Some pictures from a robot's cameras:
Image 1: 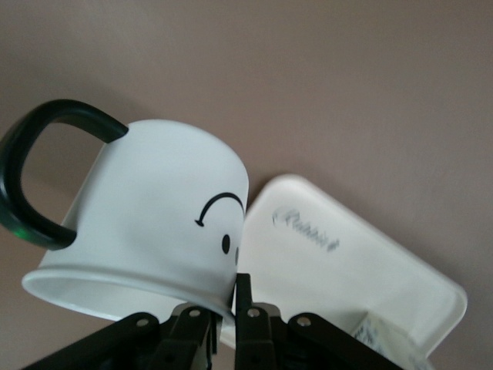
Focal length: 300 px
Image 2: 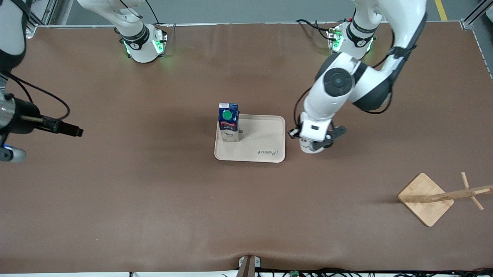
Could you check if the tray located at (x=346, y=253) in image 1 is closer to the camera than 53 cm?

yes

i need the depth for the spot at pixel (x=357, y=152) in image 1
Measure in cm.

33.7 cm

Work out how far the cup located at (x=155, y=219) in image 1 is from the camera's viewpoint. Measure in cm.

12.1 cm

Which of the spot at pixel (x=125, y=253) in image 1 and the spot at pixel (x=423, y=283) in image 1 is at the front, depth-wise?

the spot at pixel (x=125, y=253) in image 1

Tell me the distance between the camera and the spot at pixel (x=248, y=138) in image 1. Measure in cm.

32.9 cm

